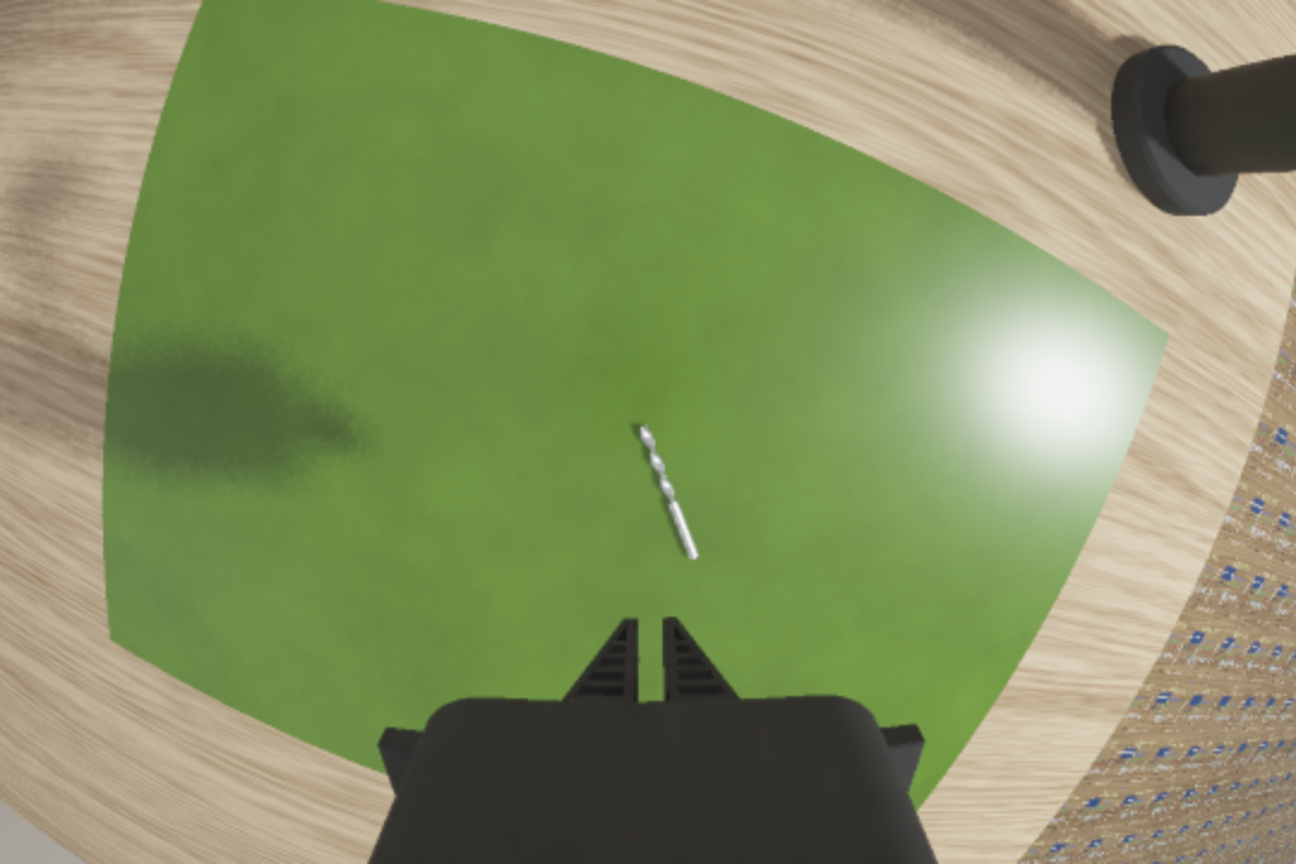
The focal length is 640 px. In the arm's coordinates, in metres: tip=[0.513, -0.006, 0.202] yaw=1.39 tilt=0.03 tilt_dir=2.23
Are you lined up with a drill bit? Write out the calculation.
Drill bit: pixel (670, 495)
Going straight down, the gripper lands at: (643, 479)
Offset right in the picture ≈ 0.011 m
Offset up in the picture ≈ -0.006 m
Picture right, in the arm's axes = (cos(yaw), sin(yaw)) = (cos(1.39), sin(1.39)) = (0.180, 0.984)
Picture up, in the arm's axes = (-sin(yaw), cos(yaw)) = (-0.984, 0.180)
Move = offset right * picture right + offset up * picture up = 0.011 * (0.180, 0.984) + (-0.006) * (-0.984, 0.180) = (0.008, 0.010) m
New position = tip + move = (0.513, -0.006) + (0.008, 0.010) = (0.521, 0.004) m
Distance to move = sqrt(0.008^2 + 0.010^2) = 0.013 m
Lined up (within 0.02 m)? 0.013 < 0.02, so yes
